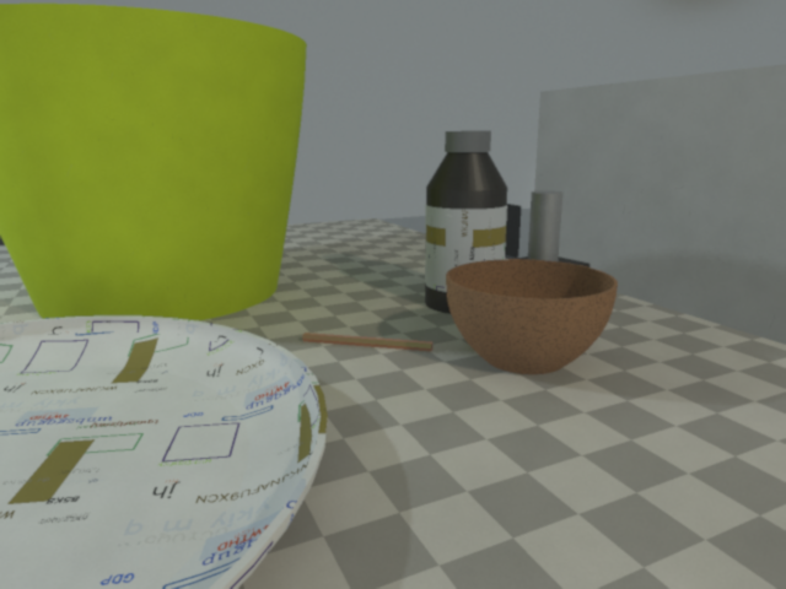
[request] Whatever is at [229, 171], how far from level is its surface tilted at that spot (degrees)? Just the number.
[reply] 79
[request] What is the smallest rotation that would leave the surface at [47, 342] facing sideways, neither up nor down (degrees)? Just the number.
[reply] 60
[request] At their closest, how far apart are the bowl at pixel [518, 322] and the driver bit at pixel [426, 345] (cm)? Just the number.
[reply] 1.9
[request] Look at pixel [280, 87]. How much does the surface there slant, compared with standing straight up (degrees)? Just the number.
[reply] 8
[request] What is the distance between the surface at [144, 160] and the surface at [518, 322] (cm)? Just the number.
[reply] 21.9
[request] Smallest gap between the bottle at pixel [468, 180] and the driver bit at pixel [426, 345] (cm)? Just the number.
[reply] 6.5
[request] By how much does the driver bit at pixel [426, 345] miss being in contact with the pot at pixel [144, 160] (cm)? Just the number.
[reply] 7.5
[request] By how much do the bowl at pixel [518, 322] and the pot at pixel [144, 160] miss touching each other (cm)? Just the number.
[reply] 14.0
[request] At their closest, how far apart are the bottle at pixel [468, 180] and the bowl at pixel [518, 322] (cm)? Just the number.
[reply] 3.6
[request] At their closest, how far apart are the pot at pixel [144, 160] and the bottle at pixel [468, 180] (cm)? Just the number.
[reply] 9.7
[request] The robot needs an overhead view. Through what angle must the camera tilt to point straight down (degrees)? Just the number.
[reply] 74
